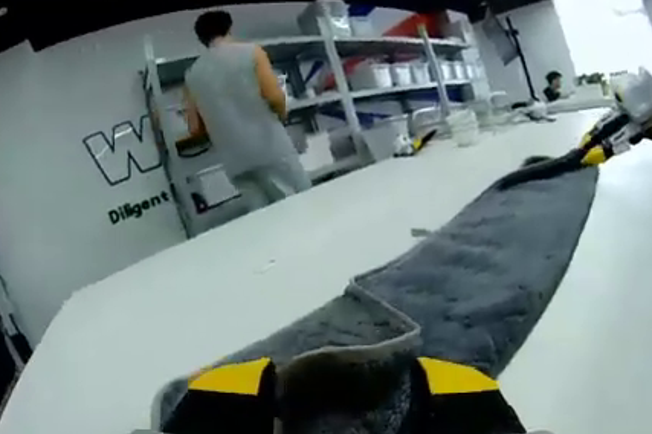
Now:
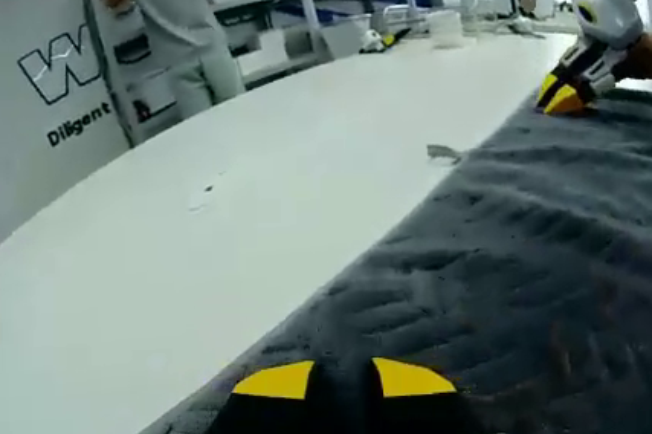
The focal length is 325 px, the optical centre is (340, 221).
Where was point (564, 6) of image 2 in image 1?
[583, 79]
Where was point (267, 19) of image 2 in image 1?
[313, 122]
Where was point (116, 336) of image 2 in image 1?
[211, 331]
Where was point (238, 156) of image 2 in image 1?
[293, 241]
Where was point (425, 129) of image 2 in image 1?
[421, 217]
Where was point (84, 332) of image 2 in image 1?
[184, 332]
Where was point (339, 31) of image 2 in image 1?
[378, 134]
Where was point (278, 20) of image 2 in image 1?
[323, 123]
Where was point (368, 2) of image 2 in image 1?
[406, 102]
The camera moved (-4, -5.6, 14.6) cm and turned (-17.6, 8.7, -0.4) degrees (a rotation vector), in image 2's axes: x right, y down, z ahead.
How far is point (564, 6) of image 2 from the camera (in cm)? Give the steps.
Same point in image 1: (583, 79)
Lens distortion: too large to triangulate
Estimated depth: about 233.2 cm
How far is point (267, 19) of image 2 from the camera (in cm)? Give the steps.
Same point in image 1: (313, 122)
Lens distortion: too large to triangulate
Estimated depth: about 250.6 cm
